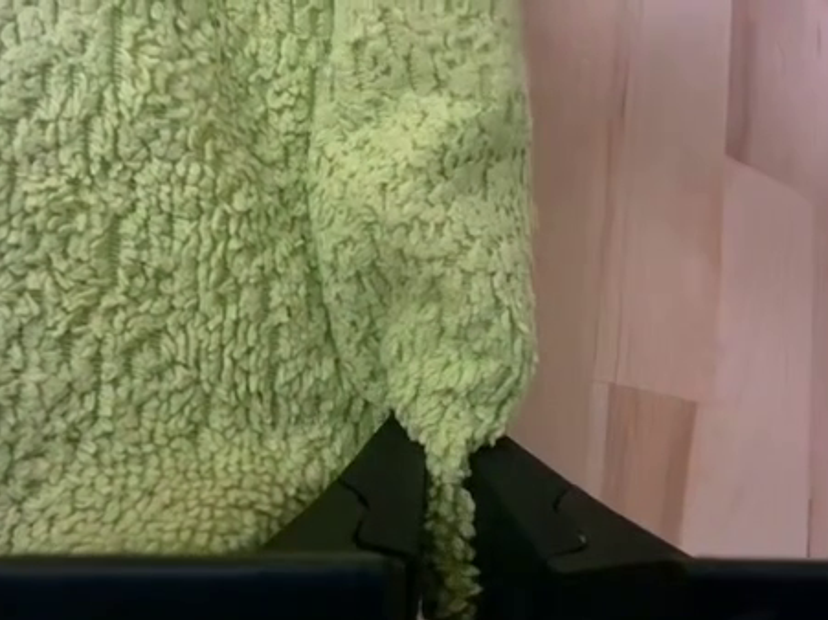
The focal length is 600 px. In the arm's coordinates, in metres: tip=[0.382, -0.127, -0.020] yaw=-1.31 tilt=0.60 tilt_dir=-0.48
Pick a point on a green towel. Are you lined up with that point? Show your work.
Green towel: pixel (445, 479)
Spot straight below the gripper: (445, 439)
Offset right in the image ≈ -0.012 m
Offset up in the image ≈ -0.003 m
Image right, in the arm's axes = (cos(yaw), sin(yaw)) = (cos(-1.31), sin(-1.31)) = (0.258, -0.966)
Image up, in the arm's axes = (-sin(yaw), cos(yaw)) = (0.966, 0.258)
Move = offset right · image right + offset up · image up = -0.012 · (0.258, -0.966) + (-0.003) · (0.966, 0.258) = (-0.006, 0.011) m
Goal = tip + move = (0.382, -0.127) + (-0.006, 0.011) = (0.376, -0.116) m
Distance to move = √((-0.006)² + 0.011²) = 0.013 m
Lined up (within 0.02 m)? 0.013 < 0.02, so yes
